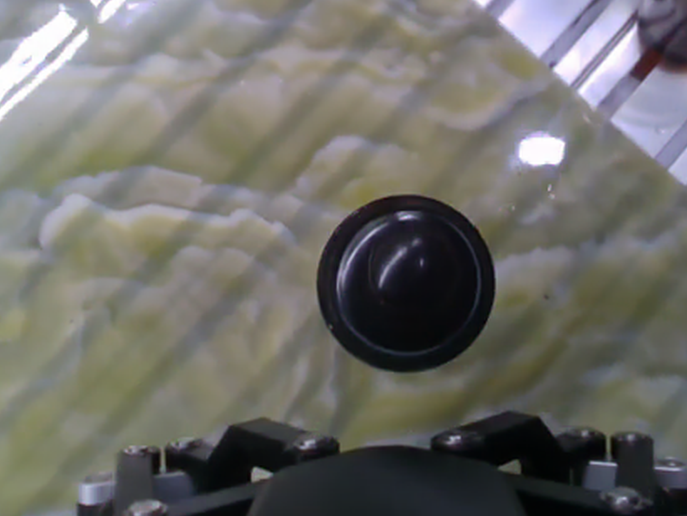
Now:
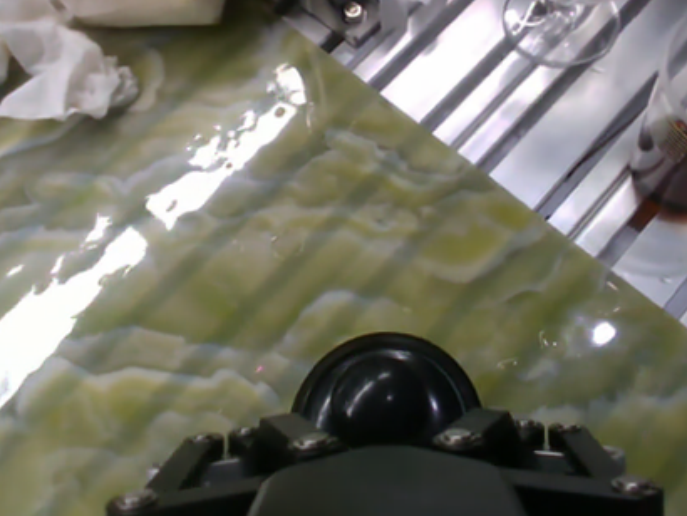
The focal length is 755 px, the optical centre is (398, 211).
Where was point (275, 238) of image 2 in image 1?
[283, 81]
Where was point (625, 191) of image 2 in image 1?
[630, 40]
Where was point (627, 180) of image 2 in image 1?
[633, 28]
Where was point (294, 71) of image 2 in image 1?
out of view
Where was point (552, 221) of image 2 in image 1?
[557, 71]
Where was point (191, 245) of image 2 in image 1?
[199, 85]
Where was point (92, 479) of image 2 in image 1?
[122, 309]
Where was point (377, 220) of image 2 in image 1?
[387, 65]
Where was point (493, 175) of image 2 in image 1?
[502, 20]
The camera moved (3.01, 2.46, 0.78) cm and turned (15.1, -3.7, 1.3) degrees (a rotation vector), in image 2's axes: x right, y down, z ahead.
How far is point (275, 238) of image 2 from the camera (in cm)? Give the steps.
In image 1: (283, 81)
Lens distortion: small
Corrected for the turn = (283, 81) rotated by (-15.1, 3.7, -1.3) degrees = (333, 284)
Shift in x = 333 - 275 = 58 px
Pixels from centre = 333 - 398 = -65 px
Depth = (focal length * move right - pixels from centre * move ahead) / shift = (755 * 3.01 - (-65) * 0.78) / 58 = (2272.55 - (-50.7)) / 58 = 2323.25 / 58 = 40.1 cm
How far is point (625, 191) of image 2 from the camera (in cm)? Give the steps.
In image 1: (630, 40)
Lens distortion: small
Corrected for the turn = (630, 40) rotated by (-15.1, 3.7, -1.3) degrees = (676, 235)
Shift in x = 676 - 625 = 51 px
Pixels from centre = 676 - 398 = 278 px
Depth = (focal length * move right - pixels from centre * move ahead) / shift = (755 * 3.01 - 278 * 0.78) / 51 = (2272.55 - 216.84) / 51 = 2055.71 / 51 = 40.3 cm
